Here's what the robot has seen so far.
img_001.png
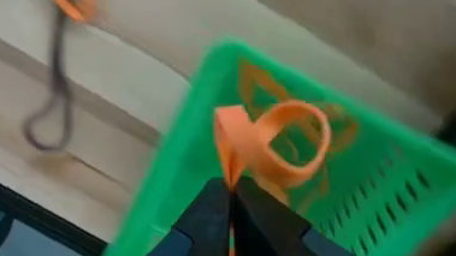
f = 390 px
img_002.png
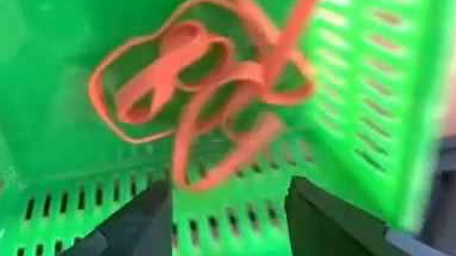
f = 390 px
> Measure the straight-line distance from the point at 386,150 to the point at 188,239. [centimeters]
about 7.1 cm
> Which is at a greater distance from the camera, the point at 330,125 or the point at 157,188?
the point at 330,125
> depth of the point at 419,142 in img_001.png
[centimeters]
about 14.8 cm
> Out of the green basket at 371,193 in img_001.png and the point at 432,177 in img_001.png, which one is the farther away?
the green basket at 371,193 in img_001.png
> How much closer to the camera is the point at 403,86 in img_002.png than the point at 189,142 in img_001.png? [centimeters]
10.7 cm
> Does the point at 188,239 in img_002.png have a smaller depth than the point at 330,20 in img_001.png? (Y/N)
Y
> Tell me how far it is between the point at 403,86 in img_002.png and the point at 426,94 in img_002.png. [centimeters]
about 0.7 cm
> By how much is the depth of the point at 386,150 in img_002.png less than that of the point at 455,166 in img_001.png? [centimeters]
2.9 cm
